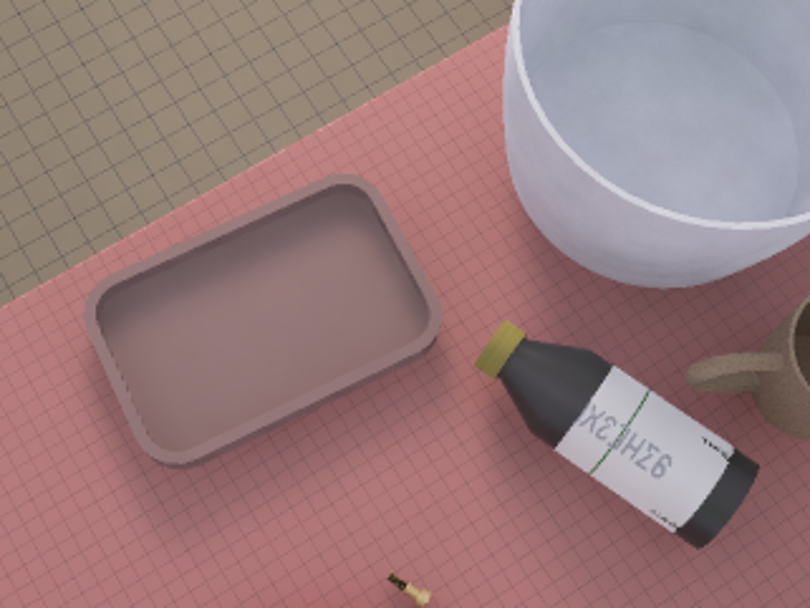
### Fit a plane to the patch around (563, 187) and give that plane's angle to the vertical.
4 deg

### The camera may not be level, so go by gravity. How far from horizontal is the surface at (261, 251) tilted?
0 deg

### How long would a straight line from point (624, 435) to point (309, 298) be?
19 centimeters

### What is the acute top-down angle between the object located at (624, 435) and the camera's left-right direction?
35 deg

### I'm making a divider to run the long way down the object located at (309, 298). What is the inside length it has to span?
17 centimeters

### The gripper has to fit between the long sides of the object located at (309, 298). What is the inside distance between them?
10 centimeters

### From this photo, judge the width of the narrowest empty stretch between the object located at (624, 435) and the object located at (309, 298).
3 centimeters

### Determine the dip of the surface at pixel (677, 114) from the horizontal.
0 deg

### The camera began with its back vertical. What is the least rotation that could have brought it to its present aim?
72 deg

